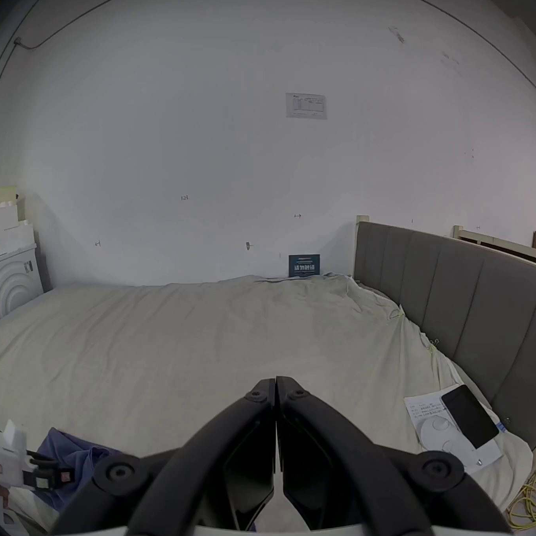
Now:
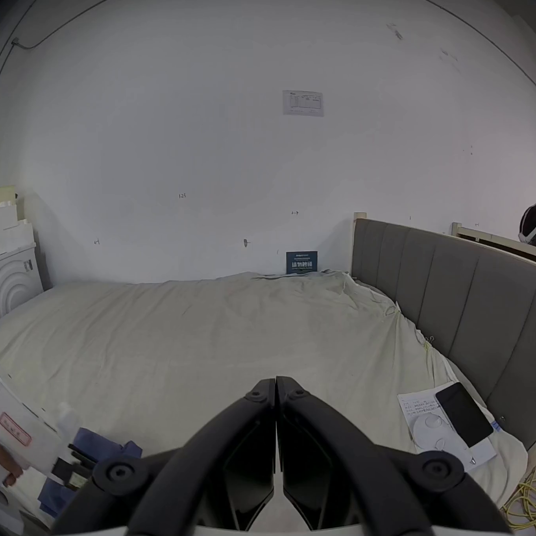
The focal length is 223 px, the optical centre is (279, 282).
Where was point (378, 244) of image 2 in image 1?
[381, 247]
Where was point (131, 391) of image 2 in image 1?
[134, 395]
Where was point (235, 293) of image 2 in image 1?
[238, 296]
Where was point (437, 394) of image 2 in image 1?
[443, 397]
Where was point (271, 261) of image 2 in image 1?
[273, 264]
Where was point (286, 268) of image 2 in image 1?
[289, 271]
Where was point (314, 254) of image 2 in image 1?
[317, 257]
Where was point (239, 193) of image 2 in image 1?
[241, 196]
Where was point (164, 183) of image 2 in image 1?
[166, 185]
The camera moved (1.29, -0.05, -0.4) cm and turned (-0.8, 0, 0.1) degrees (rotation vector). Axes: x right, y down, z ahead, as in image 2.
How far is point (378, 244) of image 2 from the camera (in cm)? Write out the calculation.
Match in image 1: (381, 247)
Lens distortion: too large to triangulate
Estimated depth ~ 85.4 cm
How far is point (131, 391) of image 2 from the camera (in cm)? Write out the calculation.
Match in image 1: (134, 395)
Lens distortion: too large to triangulate
Estimated depth ~ 40.6 cm
